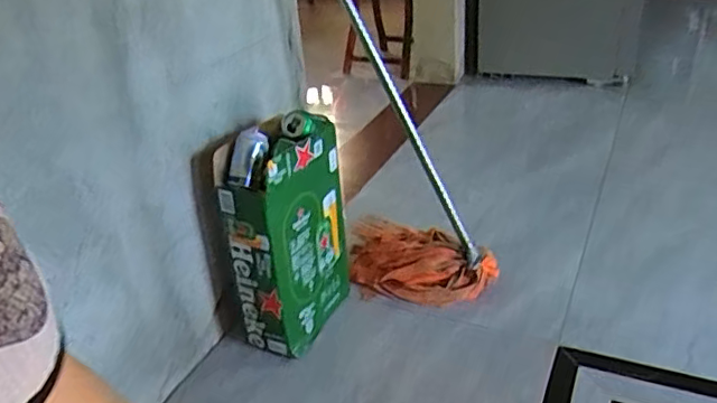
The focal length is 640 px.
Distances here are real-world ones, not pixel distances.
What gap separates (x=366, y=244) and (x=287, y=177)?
1.675 feet

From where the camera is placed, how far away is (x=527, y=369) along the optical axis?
1.303 metres

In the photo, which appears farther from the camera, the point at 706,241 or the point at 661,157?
the point at 661,157

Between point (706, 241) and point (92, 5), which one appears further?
point (706, 241)

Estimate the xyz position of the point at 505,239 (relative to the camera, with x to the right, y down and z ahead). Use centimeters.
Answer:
(41.5, 10.6, 179.1)

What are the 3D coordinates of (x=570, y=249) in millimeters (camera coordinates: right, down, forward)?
(578, 130, 1731)

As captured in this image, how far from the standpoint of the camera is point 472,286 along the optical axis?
4.898ft

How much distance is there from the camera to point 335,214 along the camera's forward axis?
56.22 inches

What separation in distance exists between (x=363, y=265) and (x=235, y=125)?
0.504m

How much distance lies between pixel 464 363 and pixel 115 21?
3.067 feet

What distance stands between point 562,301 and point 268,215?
746 mm

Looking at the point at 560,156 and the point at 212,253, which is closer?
the point at 212,253

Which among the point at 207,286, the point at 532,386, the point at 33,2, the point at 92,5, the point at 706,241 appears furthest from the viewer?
the point at 706,241

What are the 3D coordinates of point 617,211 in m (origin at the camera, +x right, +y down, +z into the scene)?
(0.759, 0.028, 1.863)

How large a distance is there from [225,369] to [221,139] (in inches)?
19.32

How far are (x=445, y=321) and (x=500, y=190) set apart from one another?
668 millimetres

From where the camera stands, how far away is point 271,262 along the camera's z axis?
126.9cm

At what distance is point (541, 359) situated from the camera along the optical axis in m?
1.333

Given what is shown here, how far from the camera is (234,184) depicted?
122.4cm

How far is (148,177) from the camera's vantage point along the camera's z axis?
1161 millimetres

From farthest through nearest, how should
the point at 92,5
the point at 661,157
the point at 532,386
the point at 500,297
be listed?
the point at 661,157 → the point at 500,297 → the point at 532,386 → the point at 92,5

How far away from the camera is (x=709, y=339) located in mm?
1329

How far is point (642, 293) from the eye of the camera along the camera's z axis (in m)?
1.516
